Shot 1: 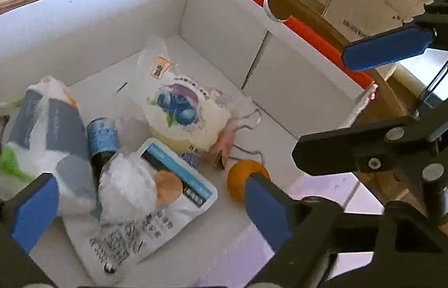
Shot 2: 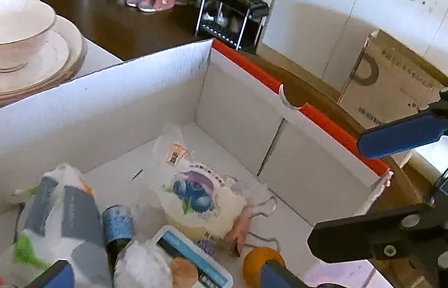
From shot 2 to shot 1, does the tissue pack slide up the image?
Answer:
Yes.
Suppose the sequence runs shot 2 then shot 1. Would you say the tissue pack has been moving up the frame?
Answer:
Yes.
